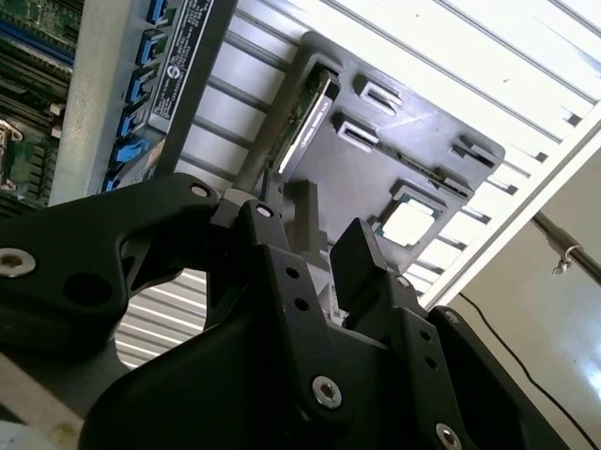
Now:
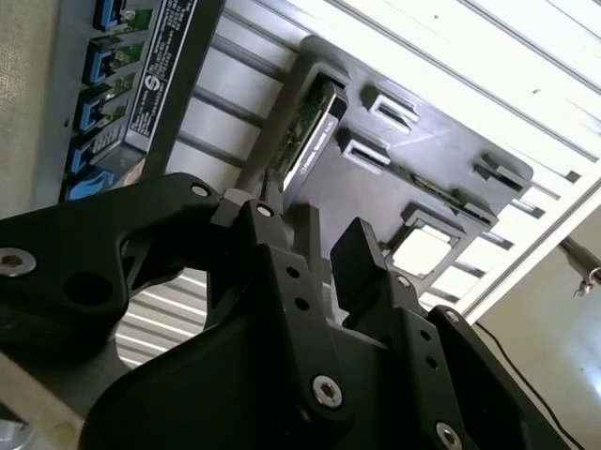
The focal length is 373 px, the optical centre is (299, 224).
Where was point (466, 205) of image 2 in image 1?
[445, 180]
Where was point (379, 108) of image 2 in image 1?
[368, 93]
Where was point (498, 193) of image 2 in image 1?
[474, 170]
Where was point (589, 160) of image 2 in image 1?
[554, 142]
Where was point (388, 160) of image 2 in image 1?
[377, 140]
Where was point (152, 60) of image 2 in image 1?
[174, 52]
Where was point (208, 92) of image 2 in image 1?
[220, 81]
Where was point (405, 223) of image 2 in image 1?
[393, 198]
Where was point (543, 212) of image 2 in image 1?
[516, 189]
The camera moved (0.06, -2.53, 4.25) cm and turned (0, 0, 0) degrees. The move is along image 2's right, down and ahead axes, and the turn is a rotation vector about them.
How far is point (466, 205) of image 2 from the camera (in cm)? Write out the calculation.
Same point in image 1: (445, 180)
Lens distortion: small
Corrected for the turn = (445, 180) rotated by (0, 0, 0) degrees = (445, 180)
Parallax in y = 180 - 205 = -25 px
Pixels from centre = 180 - 224 = -44 px
Depth = (focal length * move down - pixels from centre * move ahead) / parallax = (373 * (-2.53) - (-44) * 4.25) / (-25) = (-943.69 - (-187)) / (-25) = -756.69 / (-25) = 30.3 cm
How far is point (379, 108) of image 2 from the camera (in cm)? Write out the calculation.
Same point in image 1: (368, 93)
Lens distortion: small
Corrected for the turn = (368, 93) rotated by (0, 0, 0) degrees = (368, 93)
Parallax in y = 93 - 108 = -15 px
Pixels from centre = 93 - 224 = -131 px
Depth = (focal length * move down - pixels from centre * move ahead) / parallax = (373 * (-2.53) - (-131) * 4.25) / (-15) = (-943.69 - (-556.75)) / (-15) = -386.94 / (-15) = 25.8 cm
